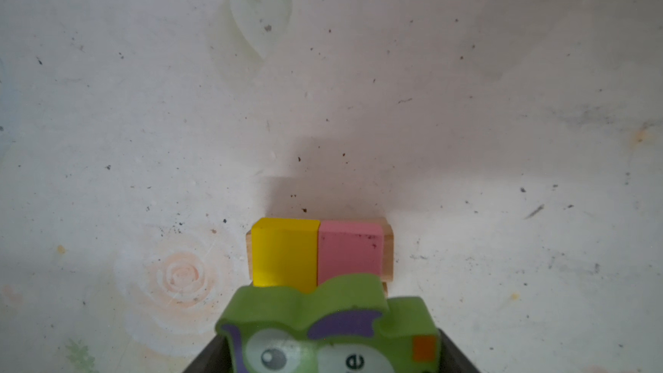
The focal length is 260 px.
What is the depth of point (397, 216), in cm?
15.2
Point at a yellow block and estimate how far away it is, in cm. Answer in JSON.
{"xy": [283, 238], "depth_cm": 11.7}
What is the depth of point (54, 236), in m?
0.173
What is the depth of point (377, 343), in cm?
7.8
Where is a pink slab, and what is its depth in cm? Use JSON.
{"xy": [349, 241], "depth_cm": 11.4}
